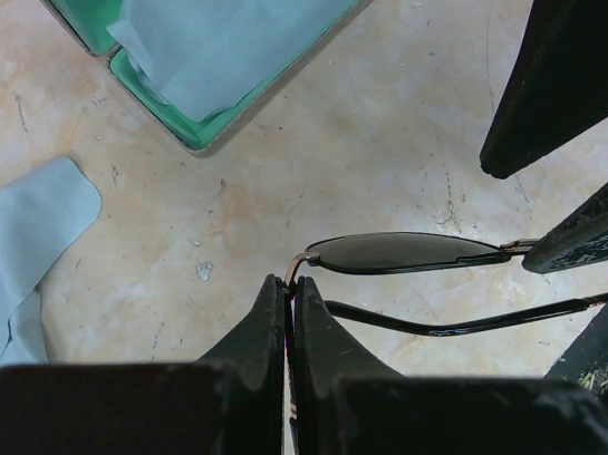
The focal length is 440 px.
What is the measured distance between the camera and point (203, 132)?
0.692 feet

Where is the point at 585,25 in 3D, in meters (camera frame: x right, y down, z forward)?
(0.060, -0.043, 0.094)

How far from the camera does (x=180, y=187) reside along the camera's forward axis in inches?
8.50

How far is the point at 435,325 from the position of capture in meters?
0.22

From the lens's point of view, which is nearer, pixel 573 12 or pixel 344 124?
pixel 573 12

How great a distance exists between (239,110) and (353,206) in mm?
73

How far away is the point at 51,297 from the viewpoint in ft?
0.68

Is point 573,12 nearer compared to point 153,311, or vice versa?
point 573,12

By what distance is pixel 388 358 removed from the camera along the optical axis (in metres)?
0.22

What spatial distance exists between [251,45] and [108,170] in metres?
0.10

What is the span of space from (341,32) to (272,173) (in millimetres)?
83

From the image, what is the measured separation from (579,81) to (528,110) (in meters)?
0.01

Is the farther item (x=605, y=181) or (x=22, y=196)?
(x=605, y=181)

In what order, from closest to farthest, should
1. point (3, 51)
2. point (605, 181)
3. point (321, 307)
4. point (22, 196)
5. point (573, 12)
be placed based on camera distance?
point (573, 12) → point (321, 307) → point (22, 196) → point (3, 51) → point (605, 181)

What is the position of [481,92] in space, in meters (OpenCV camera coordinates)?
(0.094, -0.072, 0.234)

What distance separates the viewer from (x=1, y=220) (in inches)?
7.35

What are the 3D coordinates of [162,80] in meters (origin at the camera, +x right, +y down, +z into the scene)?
(-0.069, -0.071, 0.209)

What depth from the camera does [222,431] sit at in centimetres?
3.4

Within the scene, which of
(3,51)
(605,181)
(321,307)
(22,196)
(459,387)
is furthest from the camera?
(605,181)

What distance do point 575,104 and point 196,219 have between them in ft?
0.53

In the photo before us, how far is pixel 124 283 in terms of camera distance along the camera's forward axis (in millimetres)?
210

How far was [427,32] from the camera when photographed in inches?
9.19

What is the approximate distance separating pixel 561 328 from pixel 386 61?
0.17 m
